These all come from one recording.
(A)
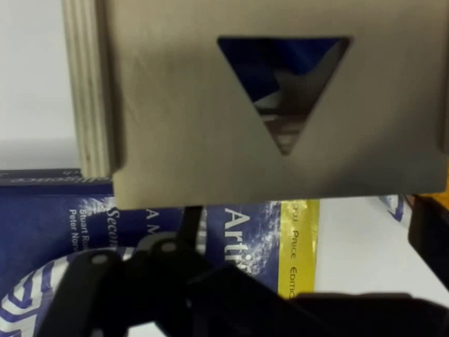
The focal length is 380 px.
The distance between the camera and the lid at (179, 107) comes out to 5.2 inches.
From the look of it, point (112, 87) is 5.1 inches from the camera.
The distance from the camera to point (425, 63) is 5.3 inches.
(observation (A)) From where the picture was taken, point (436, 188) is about 5.7 inches away.
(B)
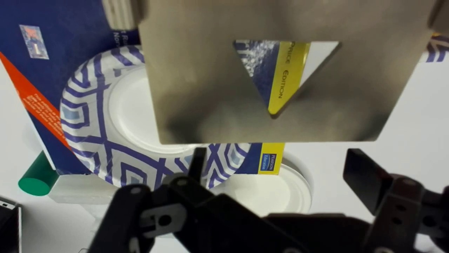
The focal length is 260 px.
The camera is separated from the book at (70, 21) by 7.3 inches.
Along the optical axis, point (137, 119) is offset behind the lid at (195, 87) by 4.6 inches.
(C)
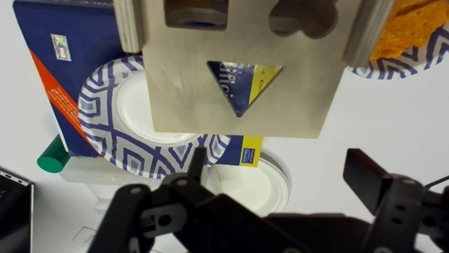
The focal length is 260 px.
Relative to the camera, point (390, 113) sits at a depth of 13.2 inches.
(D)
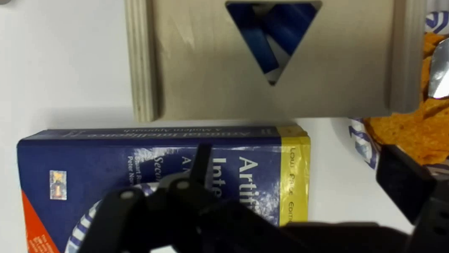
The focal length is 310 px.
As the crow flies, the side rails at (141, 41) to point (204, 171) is 2.8 inches.
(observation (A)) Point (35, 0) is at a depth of 9.5 inches.
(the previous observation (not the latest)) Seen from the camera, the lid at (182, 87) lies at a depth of 6.8 inches.
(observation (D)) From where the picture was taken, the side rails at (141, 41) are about 5.8 inches away.
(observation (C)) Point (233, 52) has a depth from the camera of 6.2 inches.
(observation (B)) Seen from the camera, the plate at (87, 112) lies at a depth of 8.1 inches.
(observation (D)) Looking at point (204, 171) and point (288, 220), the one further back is point (288, 220).
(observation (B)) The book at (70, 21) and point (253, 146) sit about 7.5 inches from each other.
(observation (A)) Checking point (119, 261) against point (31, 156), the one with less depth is point (119, 261).
